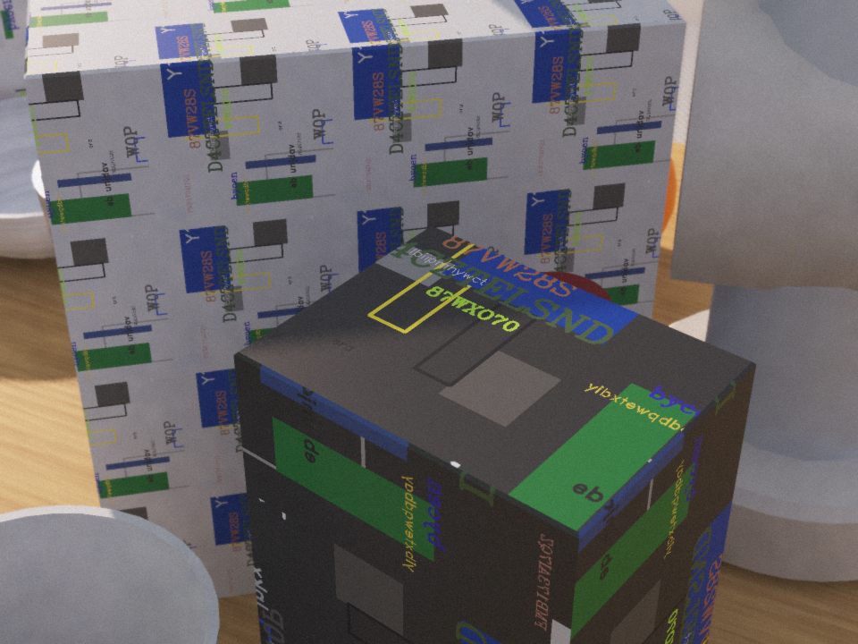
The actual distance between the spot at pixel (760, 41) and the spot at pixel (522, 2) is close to 76 mm.
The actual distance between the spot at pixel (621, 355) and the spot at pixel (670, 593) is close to 58 mm.
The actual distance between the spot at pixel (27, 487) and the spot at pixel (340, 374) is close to 256 mm.
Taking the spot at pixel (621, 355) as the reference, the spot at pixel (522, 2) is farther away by 84 mm.
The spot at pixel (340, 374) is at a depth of 305 mm.
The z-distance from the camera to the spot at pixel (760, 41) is 416 mm.
